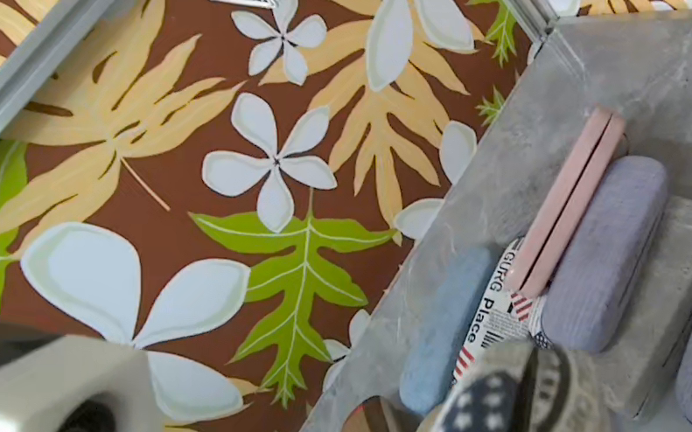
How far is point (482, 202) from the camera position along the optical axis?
2.180 ft

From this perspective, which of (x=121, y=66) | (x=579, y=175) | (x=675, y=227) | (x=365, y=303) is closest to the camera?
(x=675, y=227)

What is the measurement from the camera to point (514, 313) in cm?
50.6

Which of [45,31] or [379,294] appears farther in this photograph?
[379,294]

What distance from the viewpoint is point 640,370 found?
0.381m

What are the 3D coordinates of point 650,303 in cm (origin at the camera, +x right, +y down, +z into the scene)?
(22.2, 6.1, 39.6)

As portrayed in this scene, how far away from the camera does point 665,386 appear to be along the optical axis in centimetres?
38.9

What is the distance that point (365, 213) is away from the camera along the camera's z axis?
75.2cm

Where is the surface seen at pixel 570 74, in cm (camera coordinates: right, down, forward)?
(26.9, -15.8, 65.9)

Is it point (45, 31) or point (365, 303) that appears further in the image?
point (365, 303)

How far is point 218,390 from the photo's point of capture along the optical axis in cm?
71.7

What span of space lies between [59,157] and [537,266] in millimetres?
440

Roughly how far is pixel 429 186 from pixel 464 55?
0.171 meters

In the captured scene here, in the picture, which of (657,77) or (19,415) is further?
(657,77)

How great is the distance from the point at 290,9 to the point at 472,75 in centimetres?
26.0

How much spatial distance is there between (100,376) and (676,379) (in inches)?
14.28

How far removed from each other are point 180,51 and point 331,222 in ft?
0.786

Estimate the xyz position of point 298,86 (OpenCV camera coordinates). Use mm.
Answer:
(-46, -137, 683)

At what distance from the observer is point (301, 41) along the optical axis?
0.674 metres

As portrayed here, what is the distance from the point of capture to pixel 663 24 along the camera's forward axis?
0.580m

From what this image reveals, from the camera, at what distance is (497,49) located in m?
0.791

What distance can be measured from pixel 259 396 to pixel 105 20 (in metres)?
0.410

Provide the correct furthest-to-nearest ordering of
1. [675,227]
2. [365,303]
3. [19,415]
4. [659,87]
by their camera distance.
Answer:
[365,303] > [659,87] > [675,227] > [19,415]
